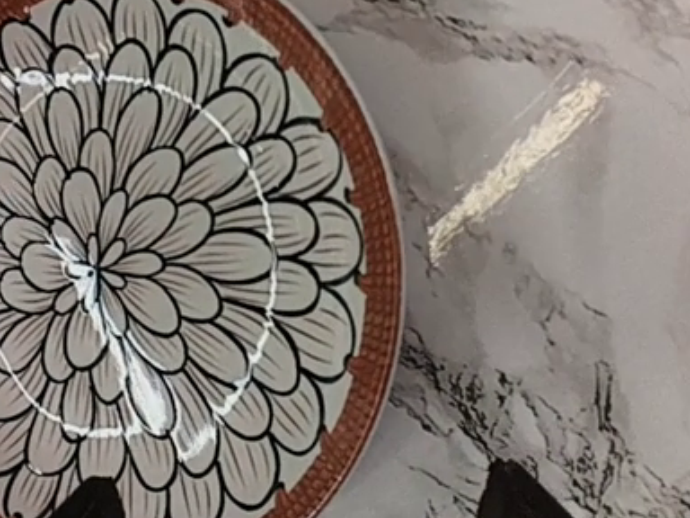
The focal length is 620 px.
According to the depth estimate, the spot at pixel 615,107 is 16.9 centimeters from the camera.
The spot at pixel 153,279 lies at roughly 18.8 centimeters from the camera.
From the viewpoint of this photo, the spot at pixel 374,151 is 14.4 centimeters away.
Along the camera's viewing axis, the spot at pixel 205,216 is 18.5 centimeters out.
